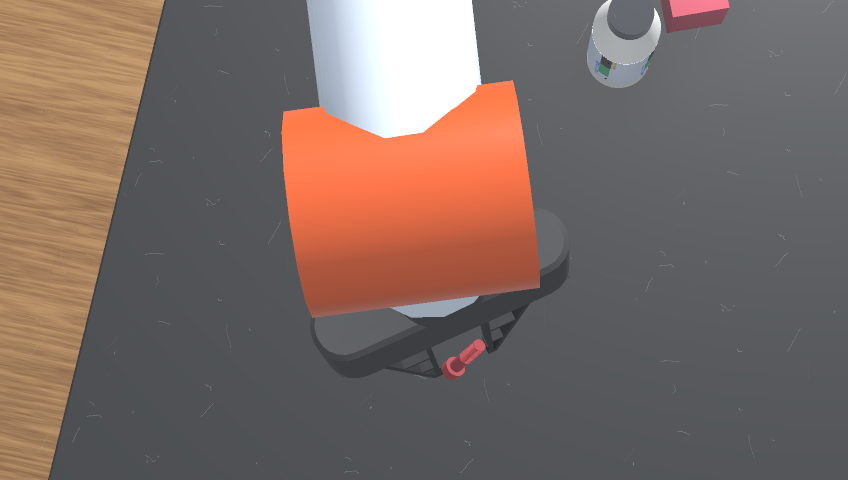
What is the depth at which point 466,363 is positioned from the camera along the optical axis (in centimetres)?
91.1

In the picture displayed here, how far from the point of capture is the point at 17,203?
6.685 ft

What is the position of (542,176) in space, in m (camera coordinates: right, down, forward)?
(0.085, -0.045, 1.115)

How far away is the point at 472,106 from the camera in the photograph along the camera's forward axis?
1.949ft

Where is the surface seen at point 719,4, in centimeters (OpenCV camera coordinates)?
(20.6, -16.4, 108.6)

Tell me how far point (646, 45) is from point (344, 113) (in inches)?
18.96

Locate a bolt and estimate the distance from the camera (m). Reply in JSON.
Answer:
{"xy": [459, 362], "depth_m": 0.912}

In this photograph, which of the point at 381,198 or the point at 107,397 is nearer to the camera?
the point at 381,198

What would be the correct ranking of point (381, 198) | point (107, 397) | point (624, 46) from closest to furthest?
point (381, 198)
point (624, 46)
point (107, 397)

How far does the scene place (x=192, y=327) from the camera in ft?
3.65

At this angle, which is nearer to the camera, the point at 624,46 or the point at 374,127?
the point at 374,127

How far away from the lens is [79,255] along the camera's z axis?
2024mm

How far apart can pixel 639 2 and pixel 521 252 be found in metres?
0.46

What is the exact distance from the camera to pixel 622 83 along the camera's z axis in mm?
1109

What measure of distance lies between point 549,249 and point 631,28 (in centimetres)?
30.9

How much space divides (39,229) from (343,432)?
1046 millimetres

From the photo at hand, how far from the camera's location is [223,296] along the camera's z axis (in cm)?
111.4

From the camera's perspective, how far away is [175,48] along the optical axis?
1.14 m
